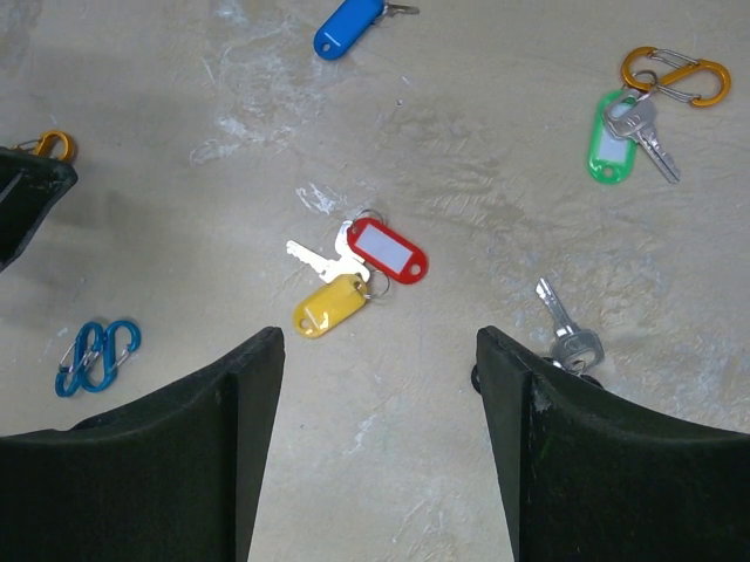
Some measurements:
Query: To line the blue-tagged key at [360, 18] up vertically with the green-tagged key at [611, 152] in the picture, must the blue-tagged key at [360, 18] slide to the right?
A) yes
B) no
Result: A) yes
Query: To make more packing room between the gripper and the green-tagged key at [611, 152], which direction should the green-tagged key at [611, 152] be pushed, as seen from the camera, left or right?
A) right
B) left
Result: A) right
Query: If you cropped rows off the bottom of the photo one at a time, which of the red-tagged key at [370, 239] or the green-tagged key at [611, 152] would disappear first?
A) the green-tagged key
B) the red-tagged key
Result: B) the red-tagged key
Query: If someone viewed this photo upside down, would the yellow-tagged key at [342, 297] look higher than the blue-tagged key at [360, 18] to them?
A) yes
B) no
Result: A) yes
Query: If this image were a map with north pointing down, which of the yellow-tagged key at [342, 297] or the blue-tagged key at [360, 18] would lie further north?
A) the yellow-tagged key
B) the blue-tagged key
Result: A) the yellow-tagged key
